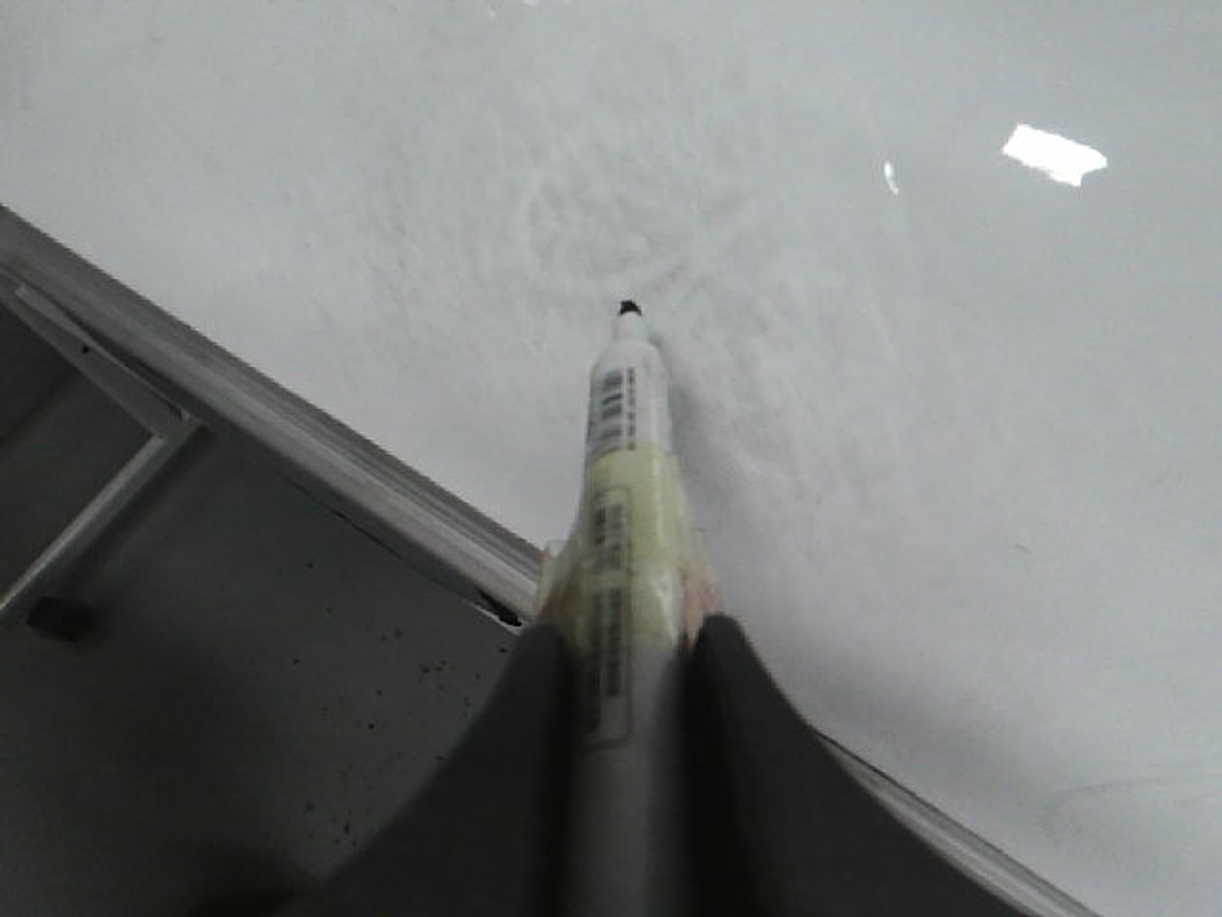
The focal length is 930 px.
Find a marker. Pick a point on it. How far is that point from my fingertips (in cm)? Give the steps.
Where the fingertips would meet: at (624, 692), depth ≈ 11.7 cm
Marker: at (625, 591), depth ≈ 11.7 cm
Forward = object depth - fingertip depth = 11.7 - 11.7 = 0.0 cm
Right of the fingertips ≈ 0.0 cm
Down from the fingertips ≈ -1.3 cm
Straight-line distance = sqrt(forward^2 + right^2 + down^2) = sqrt(0.0^2 + 0.0^2 + (-1.3)^2) = 1.3 cm
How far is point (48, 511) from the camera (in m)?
1.191
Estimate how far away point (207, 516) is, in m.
1.179
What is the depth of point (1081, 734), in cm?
19.6
